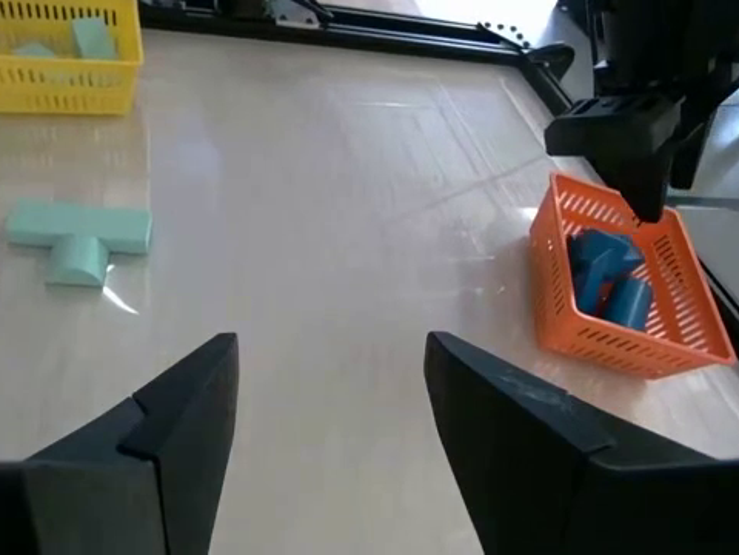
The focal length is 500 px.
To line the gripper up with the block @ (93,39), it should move 0.190 metres left and 0.093 metres up.
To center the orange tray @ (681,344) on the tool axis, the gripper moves 0.260 metres right and 0.115 metres down.
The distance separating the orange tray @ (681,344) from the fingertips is 0.356 metres.
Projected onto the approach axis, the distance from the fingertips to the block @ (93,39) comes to 0.382 metres.
